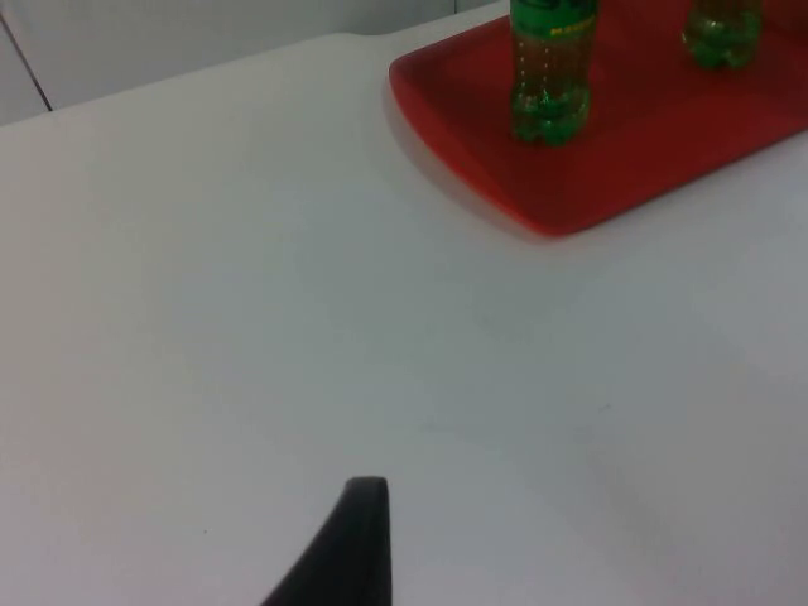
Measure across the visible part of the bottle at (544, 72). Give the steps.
Physical size: about 5.2 cm
Endpoints: (515, 72), (587, 72)
Size in pixels = 587 - 515 = 72 px
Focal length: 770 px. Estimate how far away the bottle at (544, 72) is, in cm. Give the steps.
Distance from the camera = focal length * physical size / size in pixels = 770 * 5.2 / 72 = 55.6 cm
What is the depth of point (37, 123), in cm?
69.2
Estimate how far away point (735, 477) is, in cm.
42.4
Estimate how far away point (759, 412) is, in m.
0.448
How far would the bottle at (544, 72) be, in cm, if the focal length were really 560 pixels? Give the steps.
Distance from the camera = focal length * physical size / size in pixels = 560 * 5.2 / 72 = 40.4 cm
